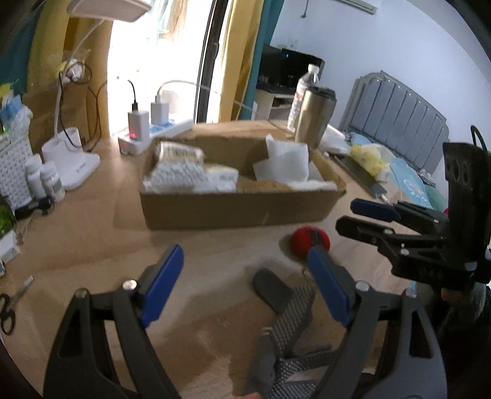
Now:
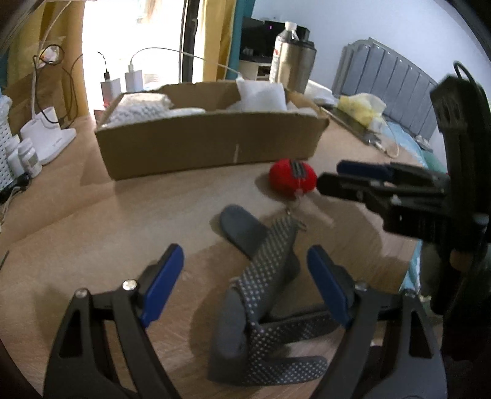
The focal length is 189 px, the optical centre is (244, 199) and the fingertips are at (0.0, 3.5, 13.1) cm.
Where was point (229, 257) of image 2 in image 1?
[260, 310]
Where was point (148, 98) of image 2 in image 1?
[187, 155]
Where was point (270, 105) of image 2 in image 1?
[295, 167]
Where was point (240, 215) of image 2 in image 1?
[268, 276]
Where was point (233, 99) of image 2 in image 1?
[261, 157]
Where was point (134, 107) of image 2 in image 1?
[175, 165]
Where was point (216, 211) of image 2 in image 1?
[248, 271]
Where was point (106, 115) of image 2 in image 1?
[147, 169]
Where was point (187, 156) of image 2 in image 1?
[223, 219]
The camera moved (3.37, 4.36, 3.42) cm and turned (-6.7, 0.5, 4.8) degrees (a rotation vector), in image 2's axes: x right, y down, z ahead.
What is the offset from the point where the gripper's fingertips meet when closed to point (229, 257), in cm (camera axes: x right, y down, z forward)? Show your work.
Match in image 1: (260, 310)
Lens distortion: too large to triangulate
Depth ≈ 14.0 cm
Right of the camera = (x - centre x) * depth / focal length = (229 - 244) * 14.0 / 189 = -1.1 cm
Down from the camera = (y - centre y) * depth / focal length = (257 - 199) * 14.0 / 189 = 4.3 cm
From the fingertips = (right, down, depth) - fingertips = (-1.1, 4.3, 14.0) - (0.0, 3.5, 13.1) = (-1.1, 0.8, 0.9) cm
Between the fingers? maybe
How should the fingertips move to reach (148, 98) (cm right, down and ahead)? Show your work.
Match in image 1: (187, 155)
Lens distortion: too large to triangulate
Depth ≈ 17.1 cm
Right of the camera ≈ -10.8 cm
Down from the camera ≈ -11.3 cm
From the fingertips = (right, down, depth) - fingertips = (-10.8, -11.3, 17.1) - (0.0, 3.5, 13.1) = (-10.8, -14.8, 4.0) cm
Between the fingers? no
